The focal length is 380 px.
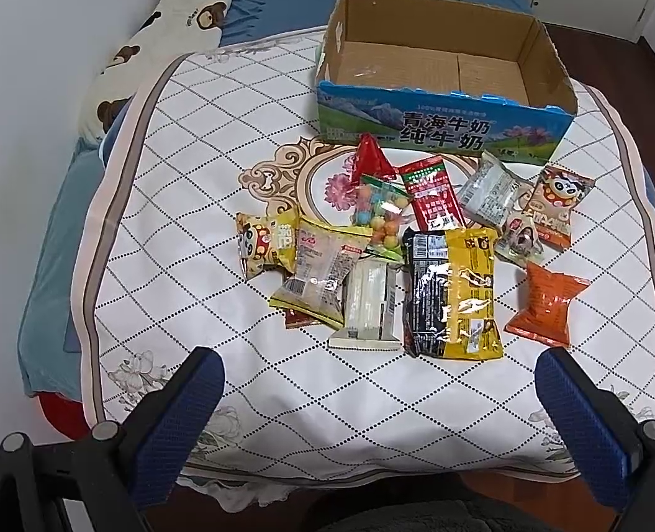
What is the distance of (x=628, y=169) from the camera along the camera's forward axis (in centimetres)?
48.2

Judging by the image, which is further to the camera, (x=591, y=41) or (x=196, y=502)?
(x=591, y=41)

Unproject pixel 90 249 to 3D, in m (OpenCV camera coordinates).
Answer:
(-0.373, -0.018, 0.516)

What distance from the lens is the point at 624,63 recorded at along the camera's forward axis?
1.494 metres

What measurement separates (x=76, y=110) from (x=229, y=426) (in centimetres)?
109.8

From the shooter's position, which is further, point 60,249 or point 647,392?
point 60,249

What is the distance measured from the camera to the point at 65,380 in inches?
31.69

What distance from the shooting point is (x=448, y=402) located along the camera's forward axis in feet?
1.340

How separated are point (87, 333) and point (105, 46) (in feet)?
3.555

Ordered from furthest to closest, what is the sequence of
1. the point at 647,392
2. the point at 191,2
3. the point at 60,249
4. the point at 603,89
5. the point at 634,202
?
the point at 603,89 > the point at 191,2 > the point at 60,249 > the point at 634,202 > the point at 647,392

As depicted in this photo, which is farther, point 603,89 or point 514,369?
point 603,89

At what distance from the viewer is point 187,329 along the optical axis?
0.464m

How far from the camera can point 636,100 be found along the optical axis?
140.8cm

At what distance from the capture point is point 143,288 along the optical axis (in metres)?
0.492

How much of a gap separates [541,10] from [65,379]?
2714 millimetres

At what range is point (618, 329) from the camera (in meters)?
0.414

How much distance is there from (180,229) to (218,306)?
12.9 cm

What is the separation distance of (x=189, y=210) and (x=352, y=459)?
1.304 ft

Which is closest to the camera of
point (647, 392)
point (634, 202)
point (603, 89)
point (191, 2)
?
point (647, 392)

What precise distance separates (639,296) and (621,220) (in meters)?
0.125

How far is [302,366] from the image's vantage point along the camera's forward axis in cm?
43.9

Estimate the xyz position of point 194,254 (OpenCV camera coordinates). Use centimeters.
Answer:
(-17.9, -1.3, 49.2)

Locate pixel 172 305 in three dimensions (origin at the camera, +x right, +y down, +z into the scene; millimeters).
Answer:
(-207, 54, 477)
